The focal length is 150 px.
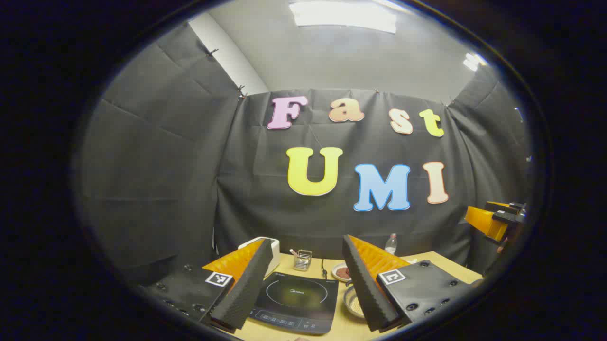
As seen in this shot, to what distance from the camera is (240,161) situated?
100.3 centimetres

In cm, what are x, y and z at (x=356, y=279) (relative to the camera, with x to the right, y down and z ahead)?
(3.8, 8.7, 7.8)

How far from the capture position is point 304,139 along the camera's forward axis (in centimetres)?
99.0

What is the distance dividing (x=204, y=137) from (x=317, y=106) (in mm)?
878

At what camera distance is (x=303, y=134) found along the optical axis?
1.003 m

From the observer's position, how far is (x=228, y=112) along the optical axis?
1110 mm

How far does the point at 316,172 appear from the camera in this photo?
0.916 m

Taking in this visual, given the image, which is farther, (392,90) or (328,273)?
(392,90)

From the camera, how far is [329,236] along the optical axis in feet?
2.630

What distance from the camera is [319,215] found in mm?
846

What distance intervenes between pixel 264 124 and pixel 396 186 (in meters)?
1.049

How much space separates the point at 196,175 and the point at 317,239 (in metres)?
0.876

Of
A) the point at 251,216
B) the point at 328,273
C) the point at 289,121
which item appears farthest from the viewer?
the point at 289,121

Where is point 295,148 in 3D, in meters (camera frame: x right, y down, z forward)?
(-0.054, -0.188, 0.974)

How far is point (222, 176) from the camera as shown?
0.970 meters

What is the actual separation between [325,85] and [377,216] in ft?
7.731

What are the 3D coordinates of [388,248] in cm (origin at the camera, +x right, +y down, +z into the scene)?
(43.7, 43.8, 59.6)

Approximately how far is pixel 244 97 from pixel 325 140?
3.289 ft

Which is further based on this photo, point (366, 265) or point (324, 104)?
point (324, 104)

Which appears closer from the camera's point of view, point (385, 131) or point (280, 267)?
point (280, 267)

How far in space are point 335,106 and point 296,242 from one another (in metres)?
1.111

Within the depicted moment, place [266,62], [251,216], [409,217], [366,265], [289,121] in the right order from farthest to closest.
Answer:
[266,62] → [289,121] → [251,216] → [409,217] → [366,265]

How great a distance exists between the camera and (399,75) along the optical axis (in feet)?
4.882
